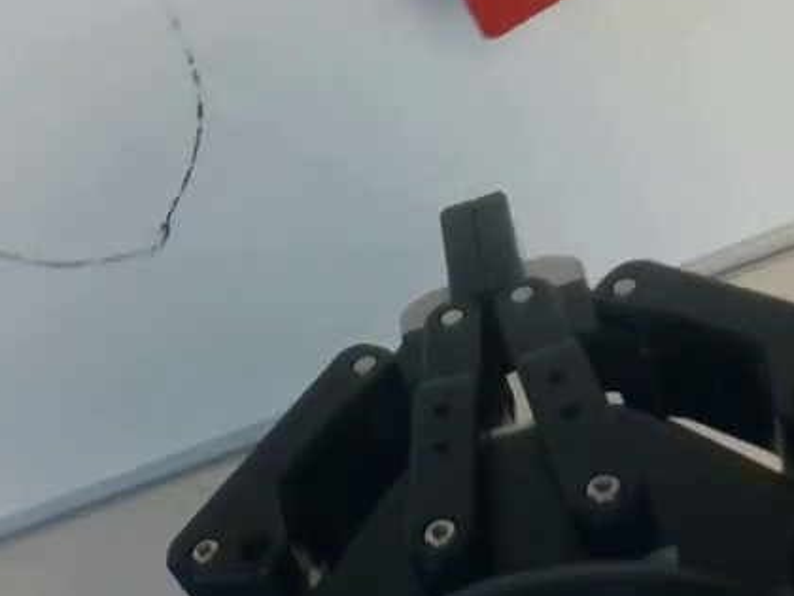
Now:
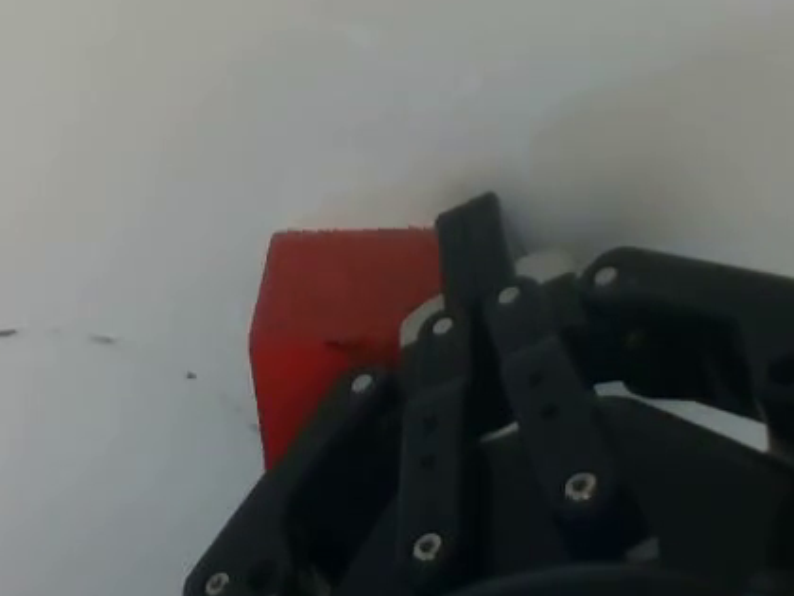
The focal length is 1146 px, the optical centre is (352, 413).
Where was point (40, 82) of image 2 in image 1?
out of view
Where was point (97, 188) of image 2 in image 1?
out of view
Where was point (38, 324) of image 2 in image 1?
out of view
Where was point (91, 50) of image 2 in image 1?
out of view
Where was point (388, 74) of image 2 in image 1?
out of view
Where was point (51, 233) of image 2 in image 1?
out of view
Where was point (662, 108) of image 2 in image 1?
out of view
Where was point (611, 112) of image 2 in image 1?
out of view
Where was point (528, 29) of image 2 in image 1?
out of view
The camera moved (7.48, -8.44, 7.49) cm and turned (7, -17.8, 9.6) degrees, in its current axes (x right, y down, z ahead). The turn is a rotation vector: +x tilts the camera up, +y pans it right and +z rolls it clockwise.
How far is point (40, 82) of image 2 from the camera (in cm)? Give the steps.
In image 1: out of view, so can't triangulate
Depth ≈ 26.8 cm
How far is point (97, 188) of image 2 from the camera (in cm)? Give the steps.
In image 1: out of view, so can't triangulate
Depth ≈ 28.4 cm
